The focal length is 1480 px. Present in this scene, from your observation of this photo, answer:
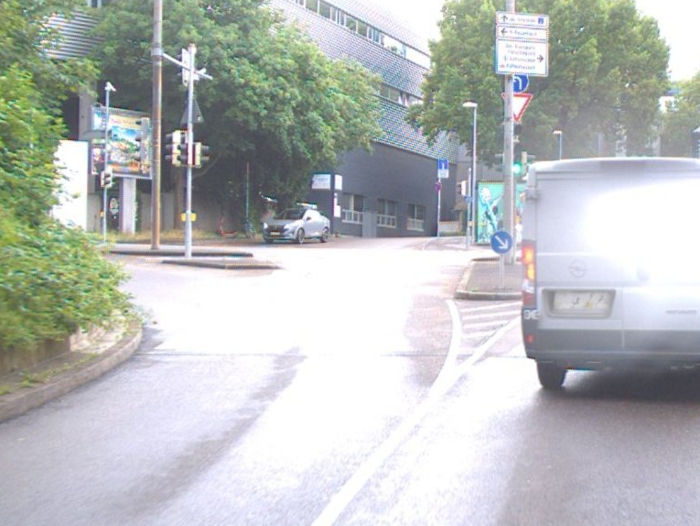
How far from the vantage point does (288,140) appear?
70.7 meters

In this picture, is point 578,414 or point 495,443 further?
point 578,414

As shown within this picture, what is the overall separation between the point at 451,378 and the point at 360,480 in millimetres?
6158

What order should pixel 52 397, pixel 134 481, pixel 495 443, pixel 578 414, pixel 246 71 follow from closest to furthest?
pixel 134 481, pixel 495 443, pixel 578 414, pixel 52 397, pixel 246 71

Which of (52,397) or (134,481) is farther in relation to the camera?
(52,397)

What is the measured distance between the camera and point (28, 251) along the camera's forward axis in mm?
17124

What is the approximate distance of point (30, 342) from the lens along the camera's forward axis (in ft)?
48.0

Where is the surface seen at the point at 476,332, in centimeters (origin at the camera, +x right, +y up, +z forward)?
(173, -91, 2025)

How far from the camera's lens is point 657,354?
43.7 ft

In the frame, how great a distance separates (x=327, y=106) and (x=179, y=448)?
62693 mm

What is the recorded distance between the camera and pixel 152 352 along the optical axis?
18224 millimetres

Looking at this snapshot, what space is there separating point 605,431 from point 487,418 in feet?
4.03

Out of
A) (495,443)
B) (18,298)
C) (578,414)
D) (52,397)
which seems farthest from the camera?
(18,298)

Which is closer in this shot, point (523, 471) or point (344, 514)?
point (344, 514)

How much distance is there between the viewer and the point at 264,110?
68013 mm

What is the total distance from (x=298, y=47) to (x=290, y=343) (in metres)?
52.0

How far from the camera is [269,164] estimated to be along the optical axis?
259 feet

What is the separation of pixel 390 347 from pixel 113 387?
4627 mm

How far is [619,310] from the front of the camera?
13.5 meters

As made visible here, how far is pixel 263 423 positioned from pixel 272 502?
354 centimetres

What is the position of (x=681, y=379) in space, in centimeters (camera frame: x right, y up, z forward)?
(300, -102, 1321)

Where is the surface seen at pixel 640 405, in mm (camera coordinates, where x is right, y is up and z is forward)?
(2670, -1251, 13398)

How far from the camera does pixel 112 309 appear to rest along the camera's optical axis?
18595mm
